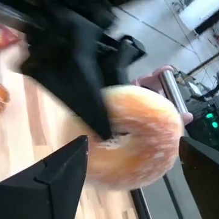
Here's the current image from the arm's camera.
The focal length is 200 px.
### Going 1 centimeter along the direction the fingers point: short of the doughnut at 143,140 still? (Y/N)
Y.

